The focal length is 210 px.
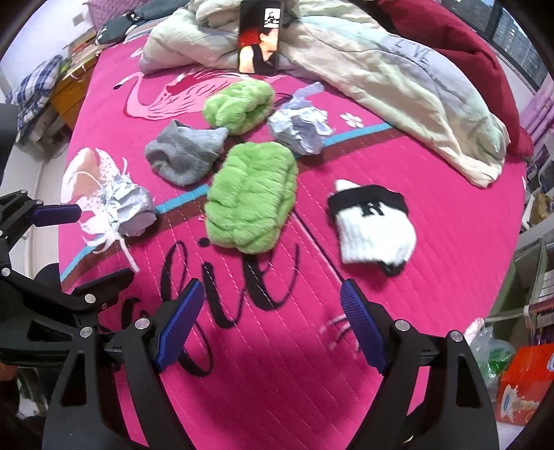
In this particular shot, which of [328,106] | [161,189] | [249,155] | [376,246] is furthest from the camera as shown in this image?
[328,106]

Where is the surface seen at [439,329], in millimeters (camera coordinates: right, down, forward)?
(175, 107, 152)

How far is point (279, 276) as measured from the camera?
17.3 centimetres

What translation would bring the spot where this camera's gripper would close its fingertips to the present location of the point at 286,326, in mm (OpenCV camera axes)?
(10, 42, 27)

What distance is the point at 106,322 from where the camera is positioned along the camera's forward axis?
15.1 cm

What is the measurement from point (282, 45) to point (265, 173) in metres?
0.302

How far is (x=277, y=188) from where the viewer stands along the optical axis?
0.160 metres

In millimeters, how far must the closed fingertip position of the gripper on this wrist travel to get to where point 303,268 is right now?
52

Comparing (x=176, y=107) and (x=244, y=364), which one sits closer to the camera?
(x=244, y=364)

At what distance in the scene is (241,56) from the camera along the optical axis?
292 mm

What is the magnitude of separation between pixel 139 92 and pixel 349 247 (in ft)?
1.535

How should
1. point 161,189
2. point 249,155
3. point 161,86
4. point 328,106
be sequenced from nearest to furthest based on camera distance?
point 249,155
point 161,189
point 328,106
point 161,86

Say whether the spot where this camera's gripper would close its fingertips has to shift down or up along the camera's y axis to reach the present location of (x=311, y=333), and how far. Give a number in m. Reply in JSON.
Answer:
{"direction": "down", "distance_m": 0.049}

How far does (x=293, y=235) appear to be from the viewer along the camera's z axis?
18.7 cm

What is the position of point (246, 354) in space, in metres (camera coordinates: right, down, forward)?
(-0.021, 0.101, 0.146)

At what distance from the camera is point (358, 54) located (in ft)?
0.712

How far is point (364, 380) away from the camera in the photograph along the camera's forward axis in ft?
0.453

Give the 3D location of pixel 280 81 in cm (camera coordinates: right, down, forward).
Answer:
(1.3, -25.2, 30.5)

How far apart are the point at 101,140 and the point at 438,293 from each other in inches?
20.53

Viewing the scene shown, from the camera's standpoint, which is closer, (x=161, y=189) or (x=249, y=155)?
(x=249, y=155)

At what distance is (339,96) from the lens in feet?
0.918

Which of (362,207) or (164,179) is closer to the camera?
(362,207)

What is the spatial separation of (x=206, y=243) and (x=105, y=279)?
9.7cm

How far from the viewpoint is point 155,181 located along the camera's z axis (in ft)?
0.696

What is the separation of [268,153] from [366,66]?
0.762 feet

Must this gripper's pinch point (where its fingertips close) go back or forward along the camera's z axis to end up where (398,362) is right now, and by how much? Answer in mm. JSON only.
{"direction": "back", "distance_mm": 78}

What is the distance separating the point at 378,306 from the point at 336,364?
0.312 feet
